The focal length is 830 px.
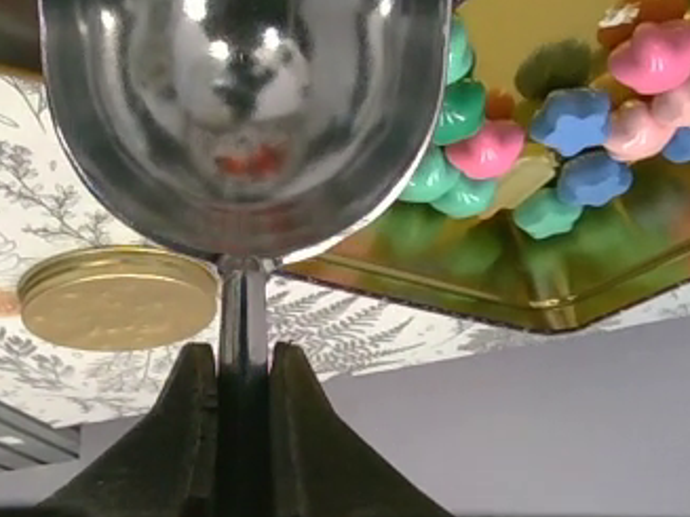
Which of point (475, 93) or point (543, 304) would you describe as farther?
point (543, 304)

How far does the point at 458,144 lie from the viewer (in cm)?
26.1

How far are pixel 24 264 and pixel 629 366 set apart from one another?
36.9cm

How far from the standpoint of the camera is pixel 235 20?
11.6cm

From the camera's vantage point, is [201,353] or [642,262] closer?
[201,353]

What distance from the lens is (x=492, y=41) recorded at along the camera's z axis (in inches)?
9.24

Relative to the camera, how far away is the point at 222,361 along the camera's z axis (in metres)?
0.123

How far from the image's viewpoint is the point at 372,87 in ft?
0.404

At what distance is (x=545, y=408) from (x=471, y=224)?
0.824 ft

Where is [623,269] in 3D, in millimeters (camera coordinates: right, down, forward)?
(97, 4, 301)

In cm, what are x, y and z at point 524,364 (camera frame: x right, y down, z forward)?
(11.1, 6.6, 53.2)

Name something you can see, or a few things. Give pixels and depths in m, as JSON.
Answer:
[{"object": "round gold lid", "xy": [117, 307], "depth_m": 0.340}]

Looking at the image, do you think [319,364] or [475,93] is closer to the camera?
[475,93]

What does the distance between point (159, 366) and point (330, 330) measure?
0.095 m

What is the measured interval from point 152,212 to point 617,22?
16.1 centimetres

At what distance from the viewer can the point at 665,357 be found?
1.718ft

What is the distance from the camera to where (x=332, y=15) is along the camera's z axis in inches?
4.68

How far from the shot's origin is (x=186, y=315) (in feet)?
1.166
